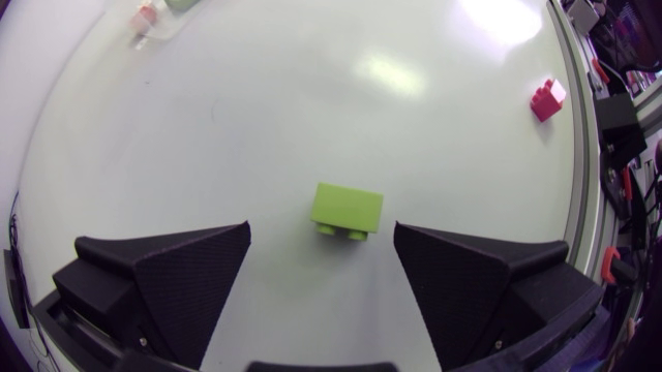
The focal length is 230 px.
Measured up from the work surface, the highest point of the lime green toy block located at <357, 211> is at 0.032 m.
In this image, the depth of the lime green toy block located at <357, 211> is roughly 0.107 m.
